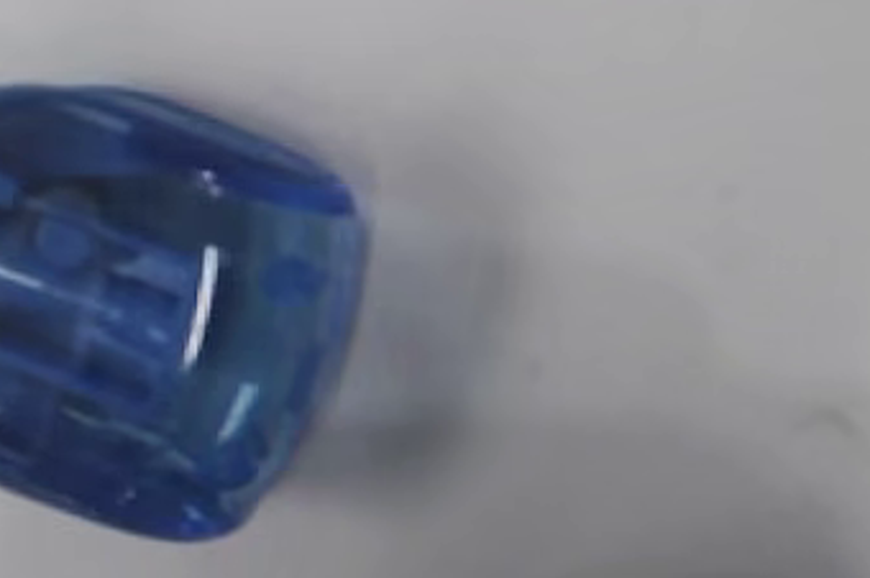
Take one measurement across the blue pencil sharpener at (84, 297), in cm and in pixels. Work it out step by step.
Actual size ≈ 3.7 cm
Edges: (11, 489), (162, 97)
Size in the image = √((162 − 11)² + (489 − 97)²) = 420 px
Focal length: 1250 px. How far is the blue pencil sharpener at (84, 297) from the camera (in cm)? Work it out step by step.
Distance = focal length × actual size ÷ size in the image = 1250 × 3.7 ÷ 420 = 11.0 cm
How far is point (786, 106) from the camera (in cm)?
12.0
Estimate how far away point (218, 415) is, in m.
0.12
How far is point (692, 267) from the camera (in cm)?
12.4
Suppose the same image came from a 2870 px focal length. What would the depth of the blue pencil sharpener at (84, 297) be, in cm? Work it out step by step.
Distance = focal length × actual size ÷ size in the image = 2870 × 3.7 ÷ 420 = 25.3 cm
